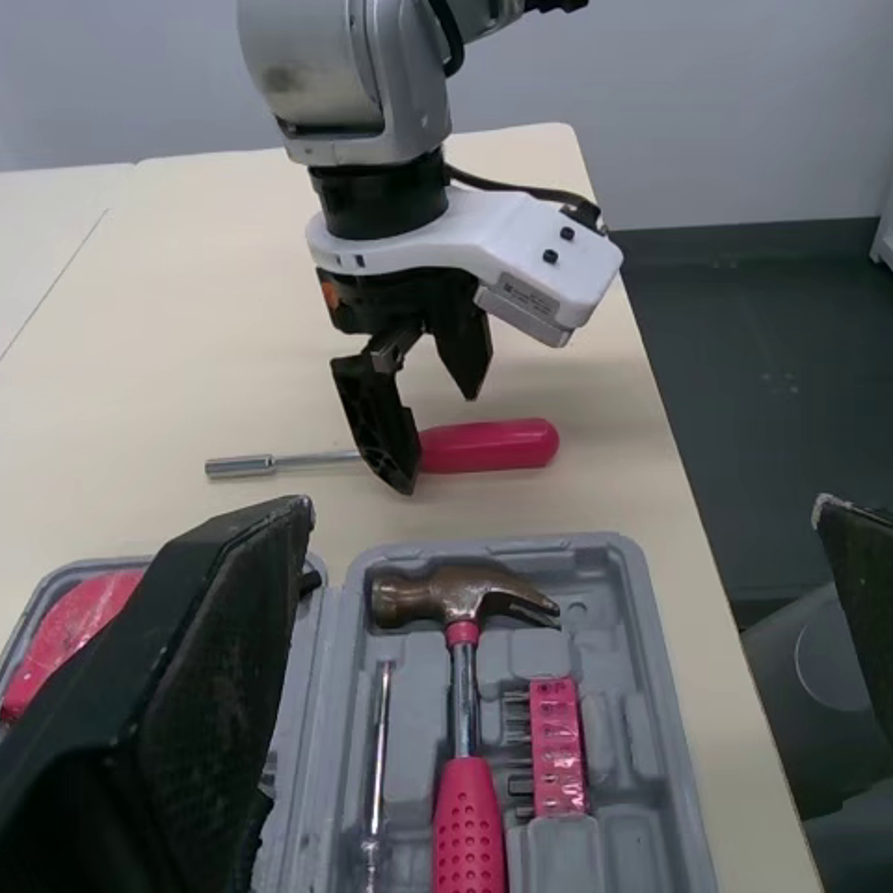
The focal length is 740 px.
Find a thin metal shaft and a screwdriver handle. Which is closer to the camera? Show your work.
Thin metal shaft: pixel (466, 698), depth ≈ 25.2 cm
Screwdriver handle: pixel (469, 826), depth ≈ 22.1 cm
Depths: 22.1 < 25.2
Closer to the camera: screwdriver handle
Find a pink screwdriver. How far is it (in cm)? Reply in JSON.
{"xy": [506, 445], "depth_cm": 34.1}
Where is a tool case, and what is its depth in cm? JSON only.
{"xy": [639, 838], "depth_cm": 22.4}
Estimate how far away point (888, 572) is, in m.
0.084
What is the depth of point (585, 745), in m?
0.243
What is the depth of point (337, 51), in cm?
21.9
